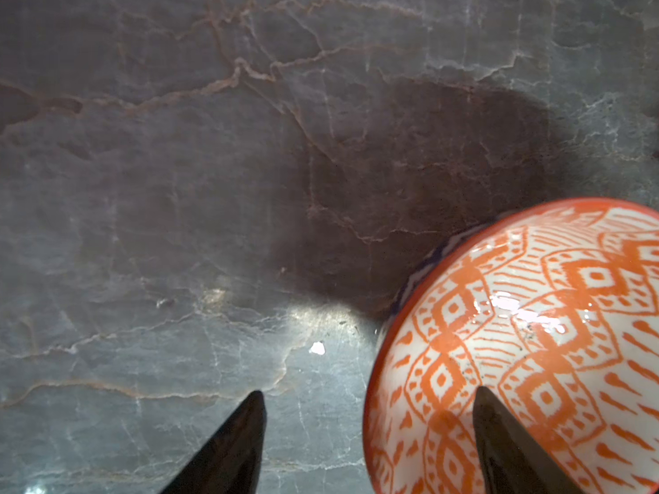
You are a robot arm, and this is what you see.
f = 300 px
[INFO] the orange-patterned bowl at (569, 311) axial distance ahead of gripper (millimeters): 38
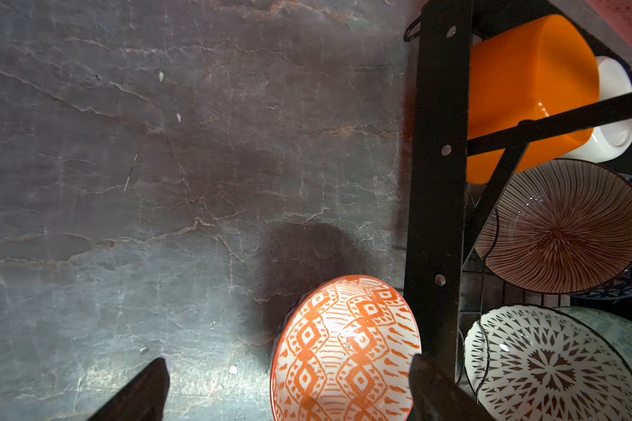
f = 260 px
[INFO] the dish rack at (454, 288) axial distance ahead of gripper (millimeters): 80
